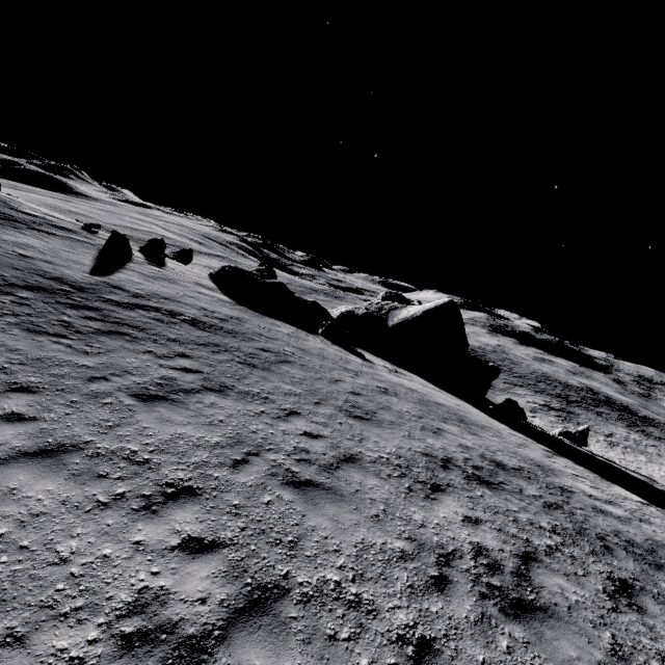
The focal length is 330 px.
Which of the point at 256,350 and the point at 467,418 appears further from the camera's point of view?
the point at 467,418

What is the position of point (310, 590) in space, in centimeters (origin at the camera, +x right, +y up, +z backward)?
(-31, -358, -461)

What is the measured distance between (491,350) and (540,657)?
79.2 m

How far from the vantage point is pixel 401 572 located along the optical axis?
5.42m

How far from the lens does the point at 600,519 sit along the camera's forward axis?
965 cm

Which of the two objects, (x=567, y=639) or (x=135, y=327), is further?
(x=135, y=327)

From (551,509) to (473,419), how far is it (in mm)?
6631

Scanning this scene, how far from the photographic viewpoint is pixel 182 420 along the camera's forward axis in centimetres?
735

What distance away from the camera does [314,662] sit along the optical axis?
3.82 metres

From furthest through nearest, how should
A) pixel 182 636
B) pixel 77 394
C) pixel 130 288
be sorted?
pixel 130 288 → pixel 77 394 → pixel 182 636

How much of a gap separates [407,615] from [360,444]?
4361 millimetres

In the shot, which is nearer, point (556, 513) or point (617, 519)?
point (556, 513)

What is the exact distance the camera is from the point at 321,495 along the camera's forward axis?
6.54 metres

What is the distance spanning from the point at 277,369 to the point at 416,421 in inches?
209

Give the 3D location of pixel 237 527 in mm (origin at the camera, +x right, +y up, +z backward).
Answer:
(-1488, -3049, -5203)

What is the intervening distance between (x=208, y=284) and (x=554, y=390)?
61.5m

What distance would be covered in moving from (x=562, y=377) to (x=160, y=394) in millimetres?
83578

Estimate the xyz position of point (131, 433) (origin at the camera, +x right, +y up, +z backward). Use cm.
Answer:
(-388, -196, -642)

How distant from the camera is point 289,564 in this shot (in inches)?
192

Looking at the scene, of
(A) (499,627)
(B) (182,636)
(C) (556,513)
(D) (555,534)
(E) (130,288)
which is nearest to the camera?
(B) (182,636)

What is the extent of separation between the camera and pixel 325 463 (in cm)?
757

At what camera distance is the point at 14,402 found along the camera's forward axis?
6184mm

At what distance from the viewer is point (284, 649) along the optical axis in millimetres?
3840
